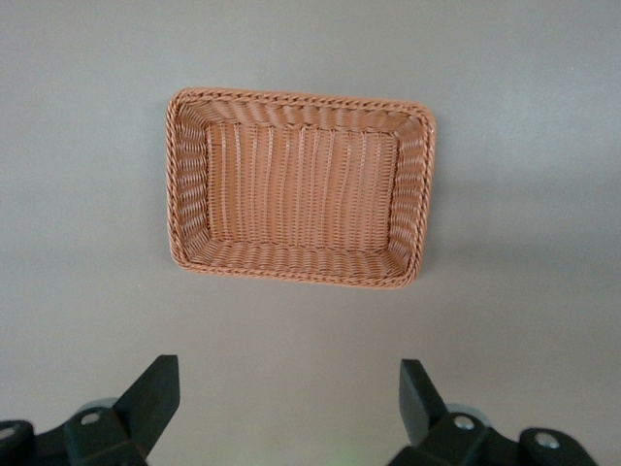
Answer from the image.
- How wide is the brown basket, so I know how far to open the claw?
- 244 mm
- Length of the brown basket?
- 345 mm
